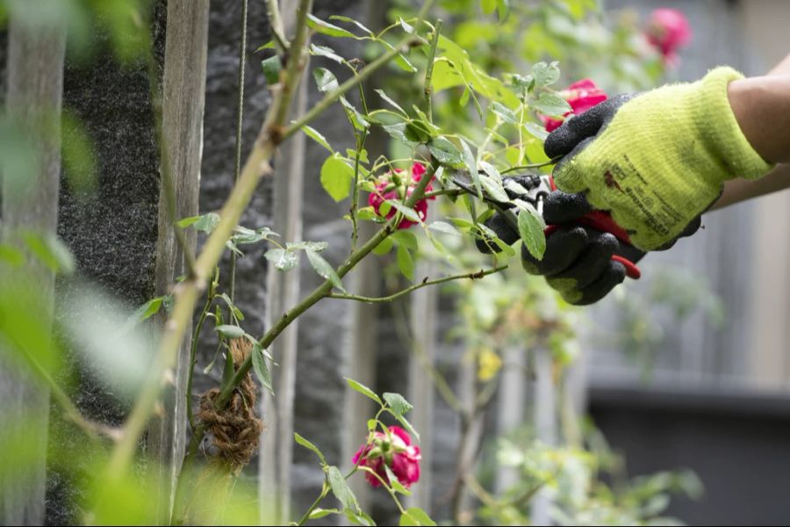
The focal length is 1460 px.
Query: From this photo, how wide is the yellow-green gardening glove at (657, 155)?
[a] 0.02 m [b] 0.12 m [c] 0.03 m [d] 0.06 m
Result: [b]
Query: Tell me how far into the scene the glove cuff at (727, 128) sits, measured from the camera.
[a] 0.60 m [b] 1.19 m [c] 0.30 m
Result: [b]
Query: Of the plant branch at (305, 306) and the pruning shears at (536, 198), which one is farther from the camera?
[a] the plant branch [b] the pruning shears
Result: [b]
